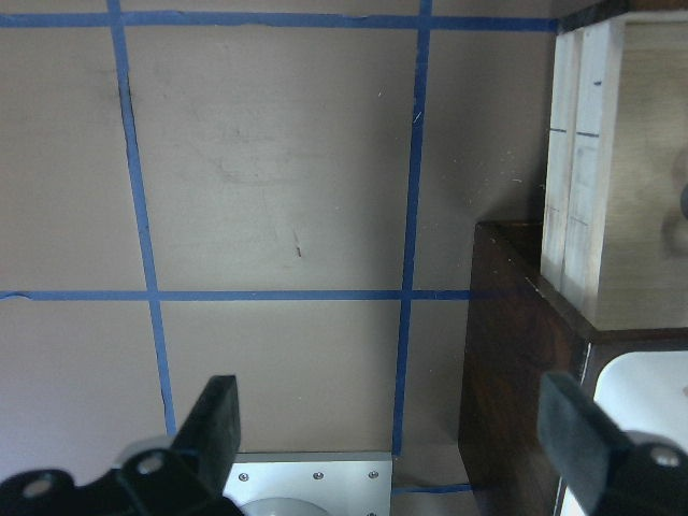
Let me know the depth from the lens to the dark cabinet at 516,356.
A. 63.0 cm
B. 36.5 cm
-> B
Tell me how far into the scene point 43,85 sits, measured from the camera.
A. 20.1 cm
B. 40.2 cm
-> B
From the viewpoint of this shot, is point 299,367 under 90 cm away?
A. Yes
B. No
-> A
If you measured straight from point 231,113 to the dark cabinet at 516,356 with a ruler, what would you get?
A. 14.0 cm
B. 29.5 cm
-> B
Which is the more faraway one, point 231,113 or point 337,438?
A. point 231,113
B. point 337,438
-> B
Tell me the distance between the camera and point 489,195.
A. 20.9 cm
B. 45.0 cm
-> B
